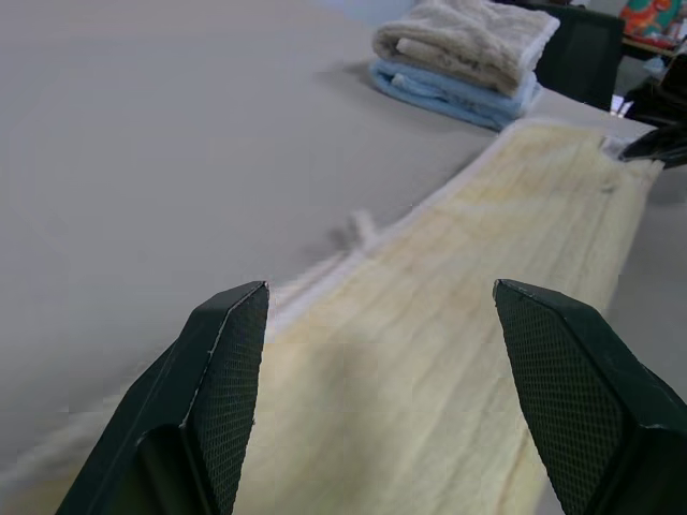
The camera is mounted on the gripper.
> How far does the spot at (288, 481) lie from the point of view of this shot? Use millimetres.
121 millimetres, roughly.
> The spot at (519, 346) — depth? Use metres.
Maybe 0.093 metres.
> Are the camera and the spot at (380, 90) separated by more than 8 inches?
yes
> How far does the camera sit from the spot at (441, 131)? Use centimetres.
I'd estimate 38.8 centimetres.
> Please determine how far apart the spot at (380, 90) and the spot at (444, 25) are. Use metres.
0.087 metres or so.
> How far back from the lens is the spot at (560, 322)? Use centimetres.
I'd say 7.5 centimetres.
